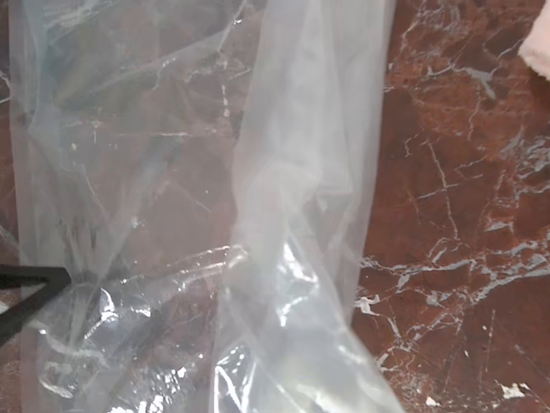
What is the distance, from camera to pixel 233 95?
1.277 feet

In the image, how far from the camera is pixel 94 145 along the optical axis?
0.478 meters

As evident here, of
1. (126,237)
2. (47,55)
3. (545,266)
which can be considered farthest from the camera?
(47,55)

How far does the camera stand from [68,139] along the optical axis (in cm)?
50.1

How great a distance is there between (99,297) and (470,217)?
0.335m

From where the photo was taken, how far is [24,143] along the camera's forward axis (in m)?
0.541

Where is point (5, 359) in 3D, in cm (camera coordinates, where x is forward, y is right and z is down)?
(49.3, -24.9, 14.2)

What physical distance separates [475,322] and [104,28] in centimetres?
44.3

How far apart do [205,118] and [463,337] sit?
0.272 m

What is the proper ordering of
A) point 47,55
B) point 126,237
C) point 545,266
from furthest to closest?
point 47,55
point 126,237
point 545,266

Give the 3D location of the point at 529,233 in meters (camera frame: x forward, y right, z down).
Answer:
(0.230, 0.154, 0.014)

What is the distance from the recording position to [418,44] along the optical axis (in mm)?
298

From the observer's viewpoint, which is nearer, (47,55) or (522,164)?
(522,164)

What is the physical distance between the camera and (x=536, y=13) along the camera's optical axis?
25.4 cm

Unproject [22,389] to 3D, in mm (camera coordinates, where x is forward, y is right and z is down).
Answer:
(471, -226, 164)

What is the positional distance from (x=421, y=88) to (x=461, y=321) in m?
0.152

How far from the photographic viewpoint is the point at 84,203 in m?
0.470

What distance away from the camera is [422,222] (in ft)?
0.890

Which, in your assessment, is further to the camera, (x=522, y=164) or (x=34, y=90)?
(x=34, y=90)

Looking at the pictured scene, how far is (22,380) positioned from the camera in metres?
0.473

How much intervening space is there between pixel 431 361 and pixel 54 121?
44.1 cm
